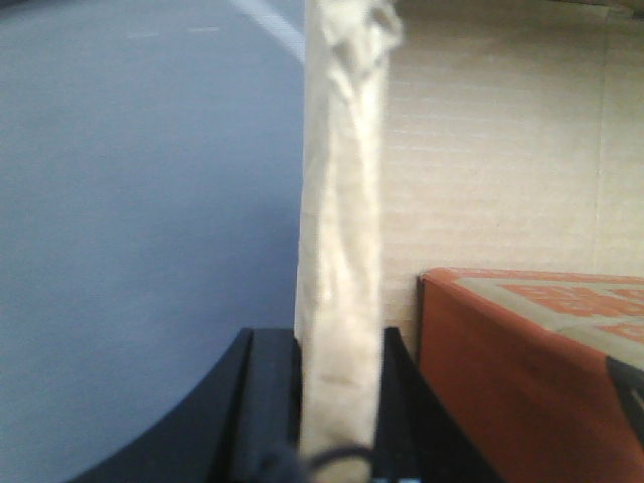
Input: depth from camera for the orange-red printed carton at (502, 341)
Roughly is fine.
Output: 17cm.
Input: Where along the depth axis is point (387, 447), counting from the camera? Roughly is fine.
Output: 8cm.
Input: From this vantage point, how far off is point (199, 109)? Roughly is fine.
Output: 68cm.
Input: What distance is there between point (387, 447) and the orange-red printed carton at (502, 341)? Roughly is fine.
Output: 11cm.
Input: Which object lies further away from the lens, point (412, 341) or point (333, 346)?
Output: Point (412, 341).
Input: how far apart point (199, 109) and point (333, 346)
Roughly is fine.
Output: 64cm.
Input: Estimate the distance between the camera and point (214, 107). Roughly is fine.
Output: 68cm.
